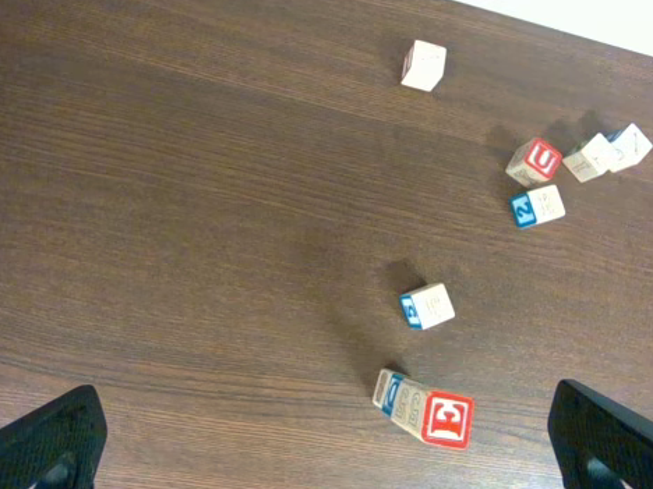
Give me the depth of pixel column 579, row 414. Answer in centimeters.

8.4 cm

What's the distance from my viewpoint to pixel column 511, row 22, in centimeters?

46.7 cm

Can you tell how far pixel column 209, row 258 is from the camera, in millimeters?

379 mm

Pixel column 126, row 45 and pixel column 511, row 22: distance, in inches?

14.9 in

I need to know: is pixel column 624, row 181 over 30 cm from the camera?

yes

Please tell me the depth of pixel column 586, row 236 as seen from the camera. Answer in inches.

17.4 in

